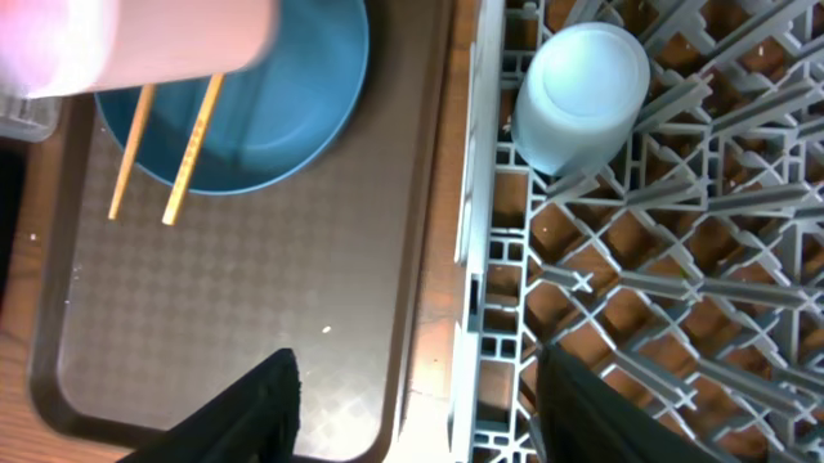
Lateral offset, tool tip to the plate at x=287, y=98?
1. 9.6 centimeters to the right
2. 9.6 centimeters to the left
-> 2
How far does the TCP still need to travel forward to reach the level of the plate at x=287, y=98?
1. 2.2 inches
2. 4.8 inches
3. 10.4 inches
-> 3
